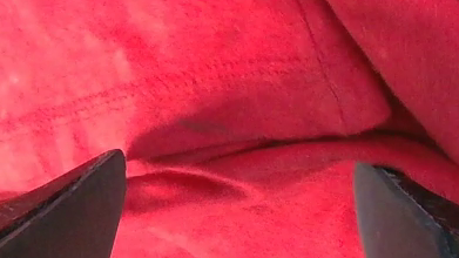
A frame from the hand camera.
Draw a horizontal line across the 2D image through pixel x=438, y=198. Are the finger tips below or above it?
Above.
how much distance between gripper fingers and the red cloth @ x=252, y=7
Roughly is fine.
2 inches.
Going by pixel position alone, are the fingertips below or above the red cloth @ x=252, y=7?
Below.
